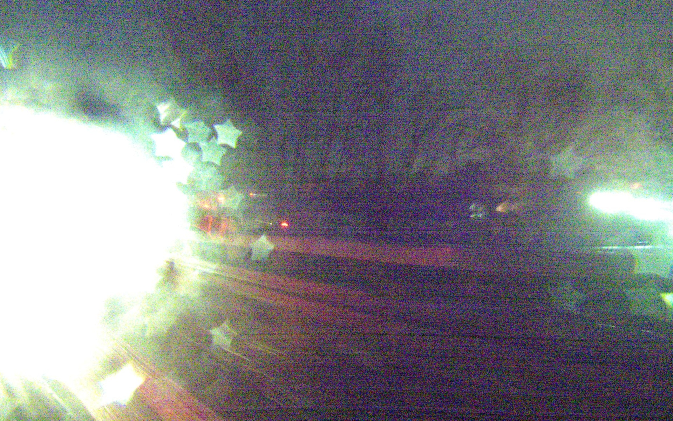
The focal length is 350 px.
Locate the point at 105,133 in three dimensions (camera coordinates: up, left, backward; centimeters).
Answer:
(507, 1547, -2395)

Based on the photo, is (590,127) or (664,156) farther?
(664,156)

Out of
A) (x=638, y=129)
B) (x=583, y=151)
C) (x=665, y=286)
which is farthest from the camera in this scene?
(x=665, y=286)

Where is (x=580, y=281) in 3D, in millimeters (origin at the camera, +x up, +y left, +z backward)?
(-3833, -13692, -19189)

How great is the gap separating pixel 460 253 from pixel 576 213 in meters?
24.0

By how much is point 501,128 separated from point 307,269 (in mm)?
10005

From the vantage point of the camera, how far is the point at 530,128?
14.1 metres

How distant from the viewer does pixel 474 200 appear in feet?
91.5

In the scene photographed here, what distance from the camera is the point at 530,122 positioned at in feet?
41.6

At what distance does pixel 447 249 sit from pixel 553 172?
2893cm

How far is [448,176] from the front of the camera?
856 inches

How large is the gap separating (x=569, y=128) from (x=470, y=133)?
3856 mm

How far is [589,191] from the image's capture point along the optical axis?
13555mm

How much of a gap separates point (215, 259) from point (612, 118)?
1767cm

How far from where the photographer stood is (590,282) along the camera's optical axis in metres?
18.9

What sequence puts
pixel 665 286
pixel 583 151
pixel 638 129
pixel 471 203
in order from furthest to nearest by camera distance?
pixel 471 203, pixel 665 286, pixel 583 151, pixel 638 129

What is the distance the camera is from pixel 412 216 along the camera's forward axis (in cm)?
2129

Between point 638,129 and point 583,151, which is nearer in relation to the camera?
point 638,129

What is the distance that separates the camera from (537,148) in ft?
50.3

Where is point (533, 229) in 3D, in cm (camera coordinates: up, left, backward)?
(-82, -859, -1484)

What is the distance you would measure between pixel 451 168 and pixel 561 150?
521 cm

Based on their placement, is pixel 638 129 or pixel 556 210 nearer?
pixel 638 129

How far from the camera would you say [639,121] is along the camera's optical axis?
533 inches
